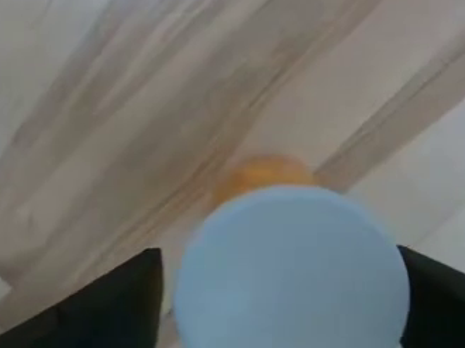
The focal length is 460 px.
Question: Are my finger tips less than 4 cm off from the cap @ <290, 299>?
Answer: yep

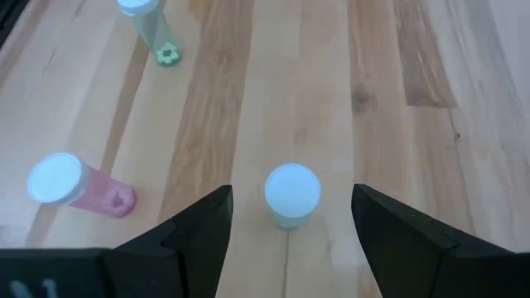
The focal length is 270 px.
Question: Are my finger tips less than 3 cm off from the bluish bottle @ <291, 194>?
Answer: yep

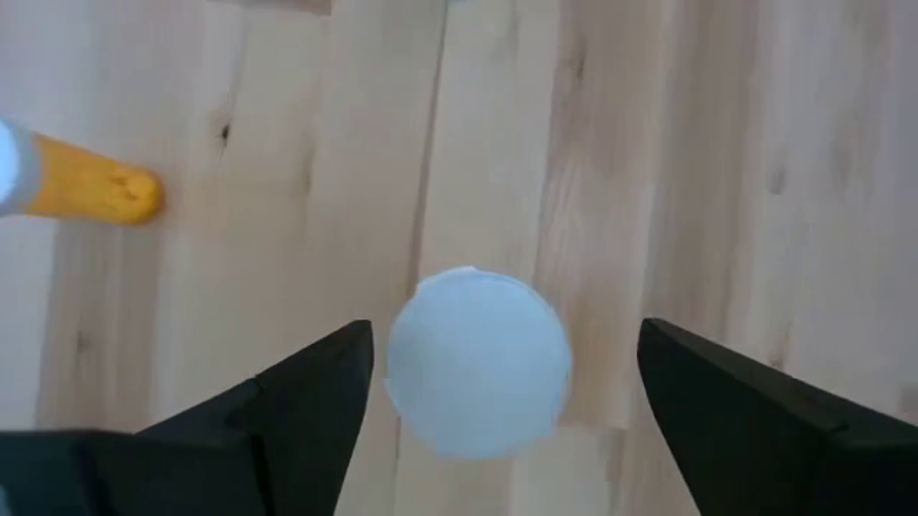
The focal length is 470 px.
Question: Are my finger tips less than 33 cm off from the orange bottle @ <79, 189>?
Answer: yep

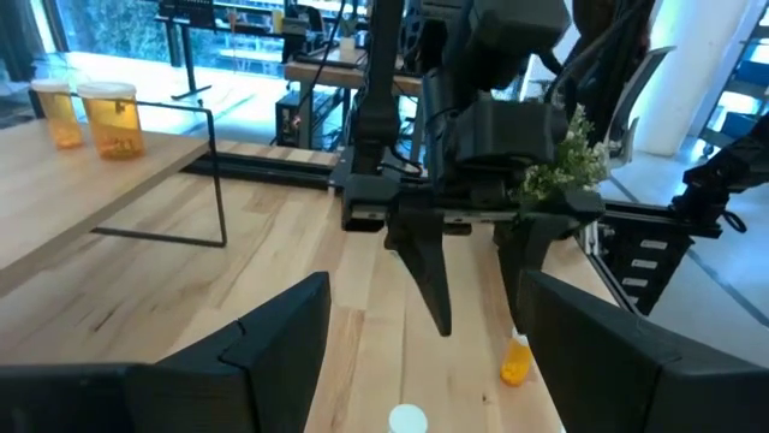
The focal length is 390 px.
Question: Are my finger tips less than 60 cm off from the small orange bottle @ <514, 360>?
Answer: yep

